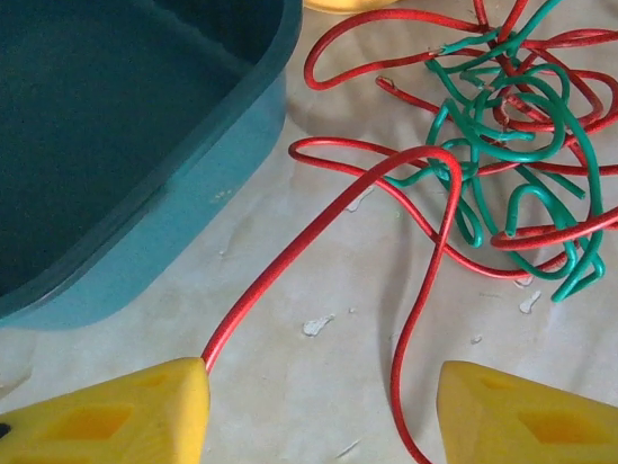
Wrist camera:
[request] Report the depth value at the surface at x=570, y=375. In cm, please. Say it as you would aloud.
[reply] fifteen centimetres
[request] what depth is the surface at x=457, y=302 at
In cm, please. Say it as you would aloud.
[reply] sixteen centimetres
[request] Quick one: depth of the surface at x=227, y=10 (cm)? Say it as you would aloud.
[reply] eighteen centimetres
[request] Estimate how far the surface at x=570, y=375 lies from the surface at x=381, y=158 in the physical scene. In cm, please. Say it as you would aloud.
[reply] eleven centimetres
